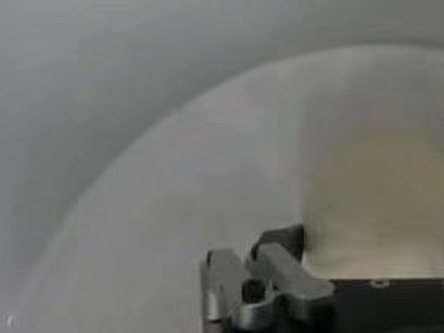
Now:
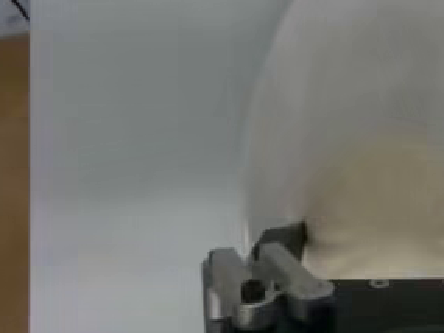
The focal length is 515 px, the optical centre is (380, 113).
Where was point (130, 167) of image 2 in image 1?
out of view
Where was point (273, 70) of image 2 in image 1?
[35, 297]
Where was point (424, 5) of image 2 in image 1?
[232, 208]
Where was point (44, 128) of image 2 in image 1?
out of view
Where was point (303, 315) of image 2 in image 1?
on the gripper
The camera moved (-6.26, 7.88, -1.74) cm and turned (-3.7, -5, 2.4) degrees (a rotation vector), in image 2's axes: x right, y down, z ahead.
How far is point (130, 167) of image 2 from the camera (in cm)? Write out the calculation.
Match in image 1: out of view, so can't triangulate
Estimated depth ≈ 23.5 cm
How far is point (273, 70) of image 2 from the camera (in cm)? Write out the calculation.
Match in image 1: (35, 297)
Lens distortion: too large to triangulate
Estimated depth ≈ 22.0 cm
